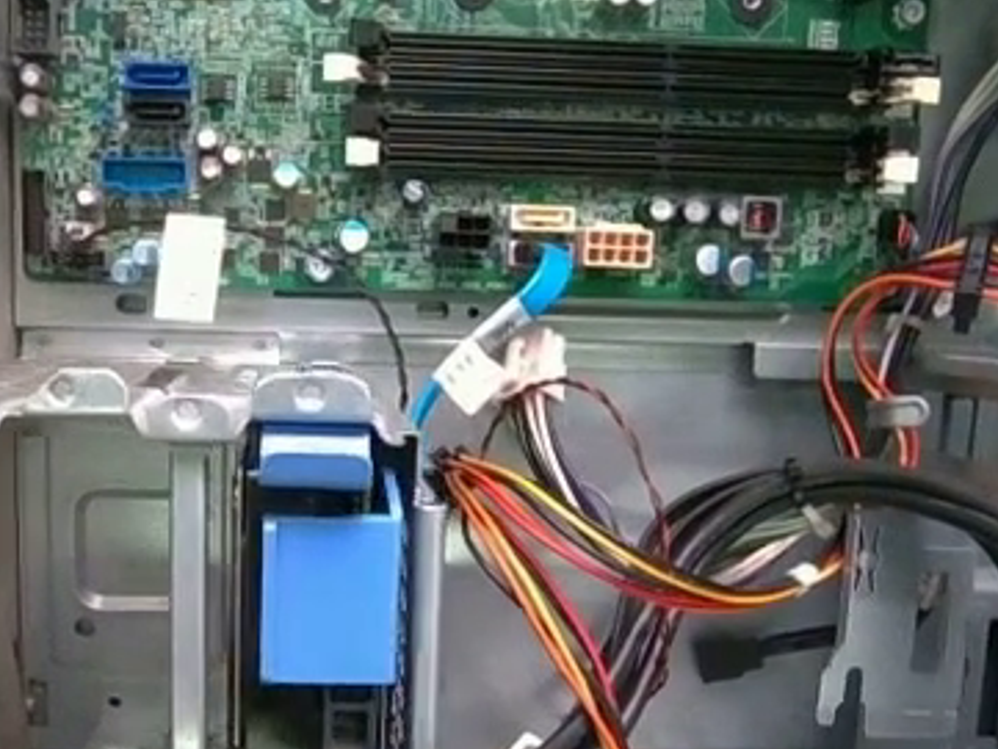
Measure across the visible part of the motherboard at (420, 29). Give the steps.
Physical span ≈ 24.6 cm
Edges: (15, 23), (925, 38)
Span in pixels = √((925 - 15)² + (38 - 23)²) = 910 px
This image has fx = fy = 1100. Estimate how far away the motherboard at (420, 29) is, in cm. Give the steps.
Depth = focal length × physical span / span in pixels = 1100 × 24.6 / 910 = 29.7 cm
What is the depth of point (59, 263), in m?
0.296
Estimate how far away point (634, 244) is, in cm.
29.4
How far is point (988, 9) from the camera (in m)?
0.308
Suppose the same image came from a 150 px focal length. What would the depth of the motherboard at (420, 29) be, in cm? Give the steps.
Depth = focal length × physical span / span in pixels = 150 × 24.6 / 910 = 4.1 cm
